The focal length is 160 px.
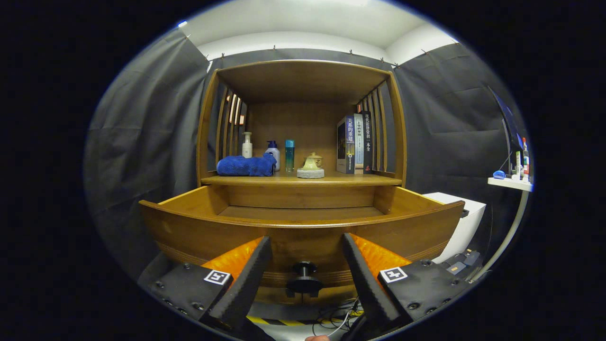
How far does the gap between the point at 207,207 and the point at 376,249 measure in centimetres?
39.1

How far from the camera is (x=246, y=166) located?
425mm

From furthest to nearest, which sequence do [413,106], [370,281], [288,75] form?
[413,106] > [288,75] > [370,281]

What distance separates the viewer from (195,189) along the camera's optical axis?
0.30 metres

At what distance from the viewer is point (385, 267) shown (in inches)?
2.87

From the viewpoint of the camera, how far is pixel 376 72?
36.6 cm

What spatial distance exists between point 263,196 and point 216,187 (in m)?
0.15

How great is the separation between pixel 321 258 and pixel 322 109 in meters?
0.74

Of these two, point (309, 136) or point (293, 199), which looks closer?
point (293, 199)

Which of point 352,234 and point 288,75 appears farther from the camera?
point 288,75

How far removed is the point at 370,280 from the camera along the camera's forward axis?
0.06m

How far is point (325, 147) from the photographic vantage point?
728 millimetres

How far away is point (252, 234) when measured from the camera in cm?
14.2

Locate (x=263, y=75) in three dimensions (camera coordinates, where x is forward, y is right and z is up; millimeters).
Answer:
(424, -137, 376)

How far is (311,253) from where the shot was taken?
5.62 inches

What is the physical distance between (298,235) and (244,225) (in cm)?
5.7

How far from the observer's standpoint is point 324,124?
72.2 cm

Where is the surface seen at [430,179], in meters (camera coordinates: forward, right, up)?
(1.058, 1.167, -0.084)

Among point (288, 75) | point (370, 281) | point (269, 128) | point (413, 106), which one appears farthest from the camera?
point (413, 106)

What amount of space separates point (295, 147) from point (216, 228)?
2.030 ft

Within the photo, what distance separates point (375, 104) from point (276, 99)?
17.39 inches

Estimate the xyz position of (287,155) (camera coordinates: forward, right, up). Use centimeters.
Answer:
(64.7, -6.6, 7.3)

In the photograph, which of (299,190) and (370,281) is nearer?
(370,281)
